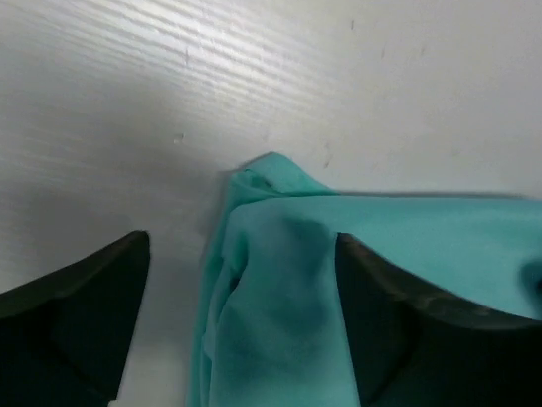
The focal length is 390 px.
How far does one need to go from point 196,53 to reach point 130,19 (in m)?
0.03

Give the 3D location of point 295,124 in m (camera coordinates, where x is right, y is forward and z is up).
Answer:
(0.011, 0.169, 0.034)

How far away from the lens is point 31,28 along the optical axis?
5.14 inches

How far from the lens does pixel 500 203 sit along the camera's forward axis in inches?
7.93

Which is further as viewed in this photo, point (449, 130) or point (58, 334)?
point (449, 130)

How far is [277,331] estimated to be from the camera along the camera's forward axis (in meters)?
0.16

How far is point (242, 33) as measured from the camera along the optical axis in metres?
0.15

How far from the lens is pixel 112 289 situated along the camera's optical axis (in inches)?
4.39

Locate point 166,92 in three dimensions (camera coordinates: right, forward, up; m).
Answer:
(-0.041, 0.150, 0.043)

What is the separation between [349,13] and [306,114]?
45 mm

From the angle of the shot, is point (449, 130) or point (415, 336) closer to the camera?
point (415, 336)

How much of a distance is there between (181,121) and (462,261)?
15.4 centimetres

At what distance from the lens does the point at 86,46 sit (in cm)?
13.7

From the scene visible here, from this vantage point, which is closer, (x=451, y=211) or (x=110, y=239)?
(x=110, y=239)

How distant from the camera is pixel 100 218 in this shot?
0.515 feet

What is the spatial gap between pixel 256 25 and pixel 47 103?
3.33 inches

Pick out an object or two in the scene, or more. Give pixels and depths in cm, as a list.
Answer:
- shirt (281, 282): 15.8 cm

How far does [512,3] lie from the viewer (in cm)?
18.1
